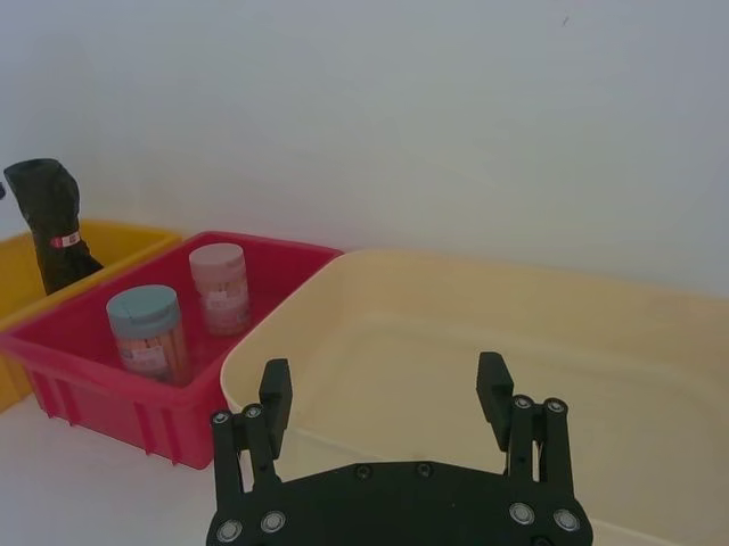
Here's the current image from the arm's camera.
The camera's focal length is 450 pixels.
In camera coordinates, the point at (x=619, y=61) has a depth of 34.6 cm.
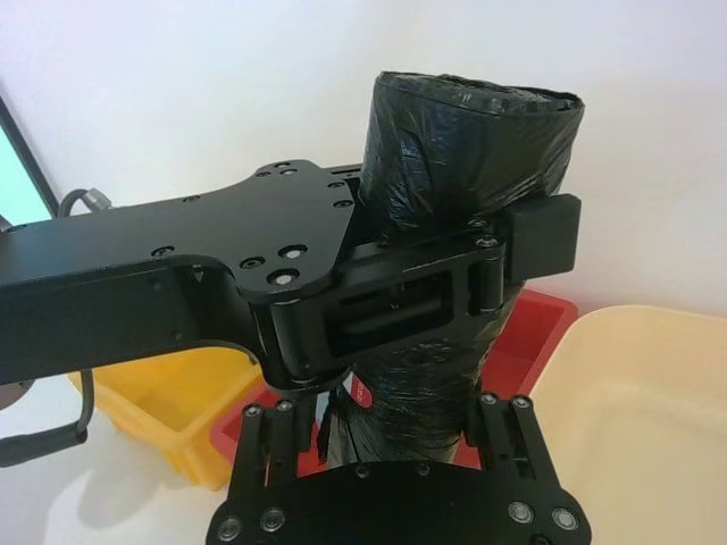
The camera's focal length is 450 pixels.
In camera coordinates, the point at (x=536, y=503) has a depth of 10.1 cm.
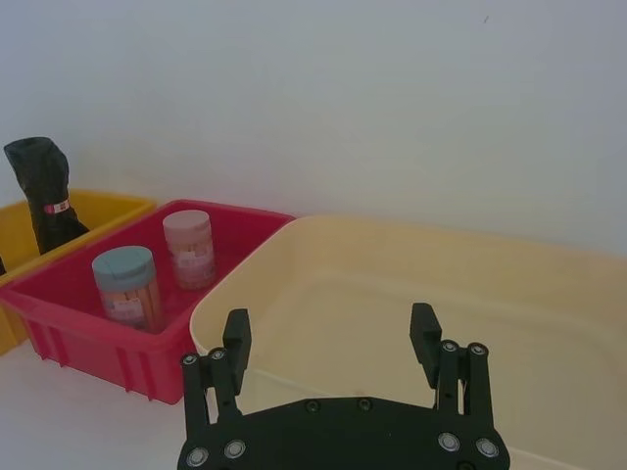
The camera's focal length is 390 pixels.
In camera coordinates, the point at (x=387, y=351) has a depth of 35.4 cm.
